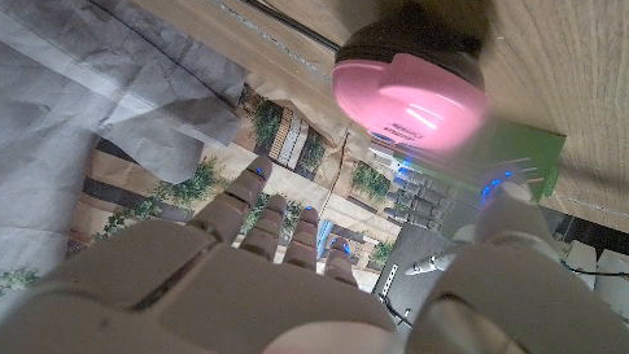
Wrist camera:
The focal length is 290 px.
camera-to-point at column 69, row 82 distance:
486 mm
depth of the point at column 252, row 29:
380 mm
farther object (the point at column 164, row 22 | the point at column 576, row 47):
The point at column 164, row 22
the point at column 400, row 272 camera depth:
2269 mm
the point at column 56, row 205 depth value:
532 mm
